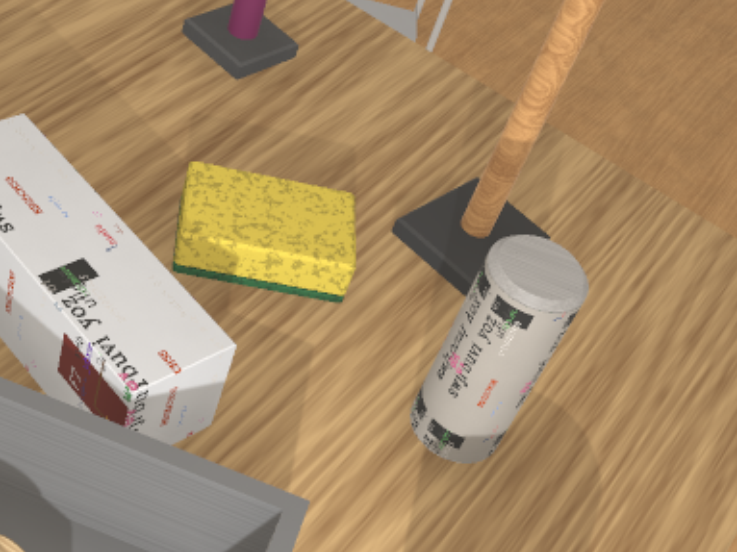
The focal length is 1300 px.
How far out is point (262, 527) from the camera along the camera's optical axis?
59.0 cm

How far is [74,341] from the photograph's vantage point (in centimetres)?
63.2

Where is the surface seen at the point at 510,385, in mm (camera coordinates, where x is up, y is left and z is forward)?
(-57, -73, 677)

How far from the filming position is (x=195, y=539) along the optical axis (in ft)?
1.997

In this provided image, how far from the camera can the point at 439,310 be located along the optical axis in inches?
31.87

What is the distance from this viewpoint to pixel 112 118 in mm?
849

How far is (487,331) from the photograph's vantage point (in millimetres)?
657

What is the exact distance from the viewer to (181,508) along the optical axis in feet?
1.954

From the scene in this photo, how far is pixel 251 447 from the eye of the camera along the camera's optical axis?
2.270ft

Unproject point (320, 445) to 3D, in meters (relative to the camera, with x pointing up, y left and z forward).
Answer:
(-0.093, 0.026, 0.707)

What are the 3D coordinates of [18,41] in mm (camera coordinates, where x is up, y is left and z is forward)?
(160, 239, 877)

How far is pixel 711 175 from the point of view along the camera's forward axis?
2.580 metres
